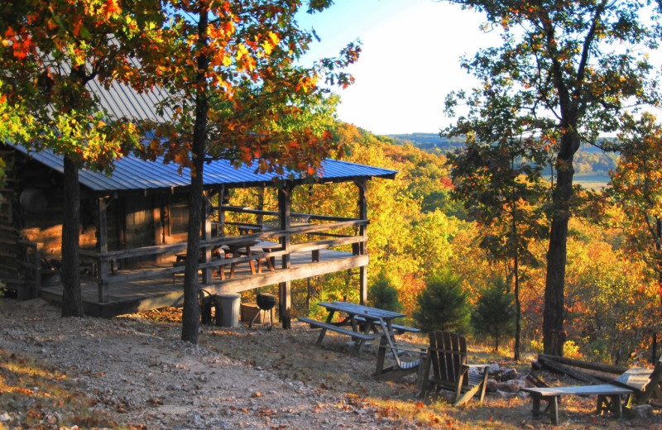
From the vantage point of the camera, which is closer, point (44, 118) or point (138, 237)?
point (44, 118)

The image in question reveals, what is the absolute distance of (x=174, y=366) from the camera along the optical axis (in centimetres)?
861

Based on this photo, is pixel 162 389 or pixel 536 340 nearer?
pixel 162 389

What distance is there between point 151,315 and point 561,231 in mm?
10064

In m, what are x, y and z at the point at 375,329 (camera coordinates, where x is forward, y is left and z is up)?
(13.62, -1.00, -2.60)

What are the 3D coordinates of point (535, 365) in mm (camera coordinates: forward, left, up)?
(13016, -4437, -3272)

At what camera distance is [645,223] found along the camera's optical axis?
21.8 meters

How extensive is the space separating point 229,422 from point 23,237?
8.98m

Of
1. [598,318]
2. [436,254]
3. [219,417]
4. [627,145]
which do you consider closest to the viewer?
[219,417]

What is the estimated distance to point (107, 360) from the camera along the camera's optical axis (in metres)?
8.50

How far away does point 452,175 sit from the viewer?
14.9m

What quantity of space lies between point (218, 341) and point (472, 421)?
5.41 m

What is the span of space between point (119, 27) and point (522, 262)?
1006cm

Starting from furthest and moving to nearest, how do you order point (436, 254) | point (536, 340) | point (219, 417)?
point (436, 254), point (536, 340), point (219, 417)

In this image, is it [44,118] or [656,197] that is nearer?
[44,118]

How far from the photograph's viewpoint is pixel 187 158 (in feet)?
28.1

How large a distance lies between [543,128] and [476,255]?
2937 cm

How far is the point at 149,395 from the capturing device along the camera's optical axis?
723 centimetres

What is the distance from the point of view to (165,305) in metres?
12.9

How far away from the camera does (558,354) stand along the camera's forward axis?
14.7 meters

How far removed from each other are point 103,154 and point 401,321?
27.2 m

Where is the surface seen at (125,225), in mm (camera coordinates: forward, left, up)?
(15430, 5281, -266)

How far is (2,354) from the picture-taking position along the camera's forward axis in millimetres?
7848
